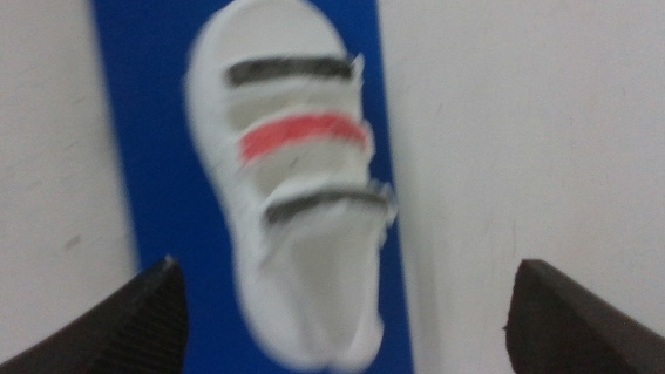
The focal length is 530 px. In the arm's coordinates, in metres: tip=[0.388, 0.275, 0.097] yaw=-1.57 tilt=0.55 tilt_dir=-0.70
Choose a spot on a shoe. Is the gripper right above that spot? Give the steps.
Shoe: at (296, 210)
Going straight down, the gripper lands at: (276, 276)
Gap right in the picture ≈ 0.004 m
Gap up in the picture ≈ 0.021 m
Picture right, in the arm's axes = (cos(yaw), sin(yaw)) = (cos(-1.57), sin(-1.57)) = (0.001, -1.000)
Picture up, in the arm's axes = (-sin(yaw), cos(yaw)) = (1.000, 0.001)
Move = gap right × picture right + gap up × picture up = 0.004 × (0.001, -1.000) + 0.021 × (1.000, 0.001) = (0.021, -0.004) m
New position = tip + move = (0.388, 0.275) + (0.021, -0.004) = (0.409, 0.271) m
Distance to move = √(0.021² + (-0.004)²) = 0.021 m
Lined up (within 0.02 m)? 0.021 ≥ 0.02, so no
